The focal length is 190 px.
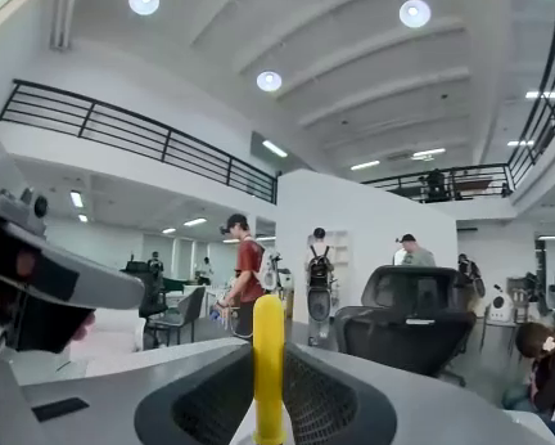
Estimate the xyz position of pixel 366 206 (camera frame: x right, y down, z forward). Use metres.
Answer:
(1.741, -0.344, 3.657)

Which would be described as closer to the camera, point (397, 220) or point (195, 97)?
point (397, 220)

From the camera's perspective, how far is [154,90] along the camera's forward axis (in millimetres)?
3350

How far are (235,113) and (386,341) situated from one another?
18.673 ft

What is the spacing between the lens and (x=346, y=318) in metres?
0.589

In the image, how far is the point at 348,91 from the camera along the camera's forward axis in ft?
16.502

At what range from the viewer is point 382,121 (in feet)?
18.611

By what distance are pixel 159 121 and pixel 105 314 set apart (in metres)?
3.721

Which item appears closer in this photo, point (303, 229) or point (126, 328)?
point (126, 328)

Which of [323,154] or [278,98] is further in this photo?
[323,154]

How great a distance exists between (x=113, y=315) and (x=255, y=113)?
5.707 m

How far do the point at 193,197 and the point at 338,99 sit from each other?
499.7 cm

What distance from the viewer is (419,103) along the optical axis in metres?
4.636

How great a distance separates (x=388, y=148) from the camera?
6.773m

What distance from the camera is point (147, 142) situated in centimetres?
315.8

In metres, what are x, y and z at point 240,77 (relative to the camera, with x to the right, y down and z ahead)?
(-0.973, -4.054, 4.858)

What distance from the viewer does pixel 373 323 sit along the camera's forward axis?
0.560 metres

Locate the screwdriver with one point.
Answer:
(267, 356)
